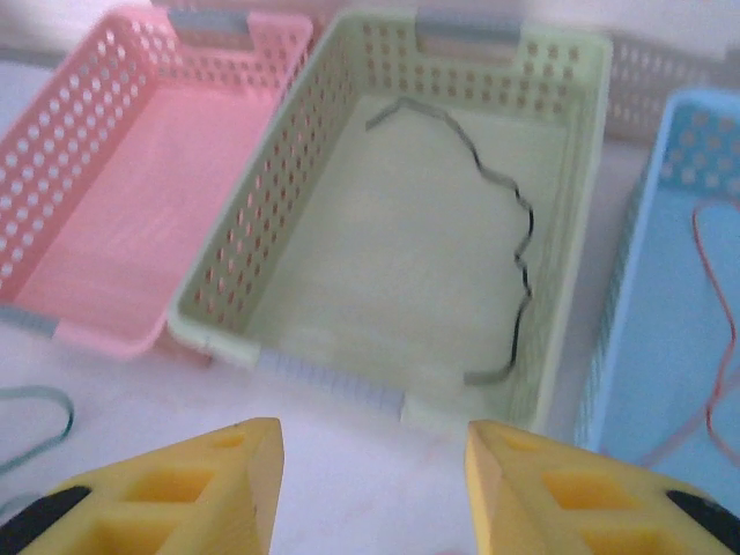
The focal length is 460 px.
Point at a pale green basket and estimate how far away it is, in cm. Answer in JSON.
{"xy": [389, 295], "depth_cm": 33.1}
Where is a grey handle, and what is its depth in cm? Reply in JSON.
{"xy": [445, 23], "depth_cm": 34.4}
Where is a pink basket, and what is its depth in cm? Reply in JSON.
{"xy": [121, 164], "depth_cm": 42.9}
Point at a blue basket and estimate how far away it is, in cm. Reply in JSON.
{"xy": [664, 335], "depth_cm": 29.2}
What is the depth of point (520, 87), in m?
0.36
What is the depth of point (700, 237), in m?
0.32
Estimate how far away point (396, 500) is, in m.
0.28
